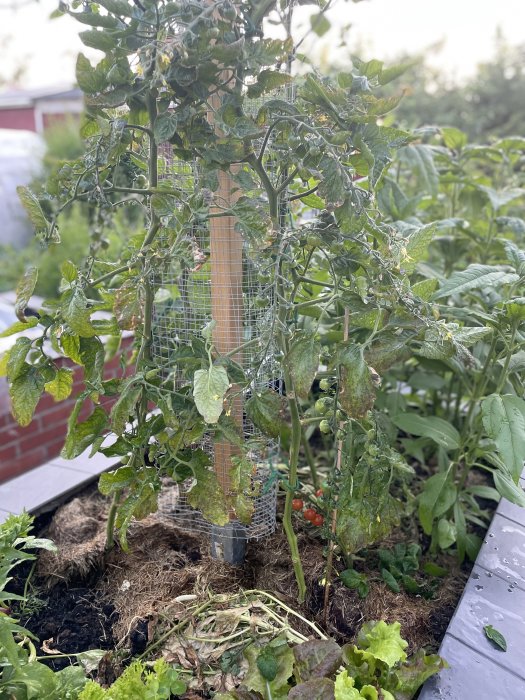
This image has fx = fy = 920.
**Question:** To pick up the wilted leaf @ (366, 505), how wide is it across?
**Answer:** 0.12 m

**Question:** Can you tell how far the wooden stake @ (227, 310) is from the camera?
**Answer:** 1.91 m

**Question:** Tell me if the metal wire would slide into a 0.2 m opening without touching the sides. Reply YES or NO.
**Answer:** NO

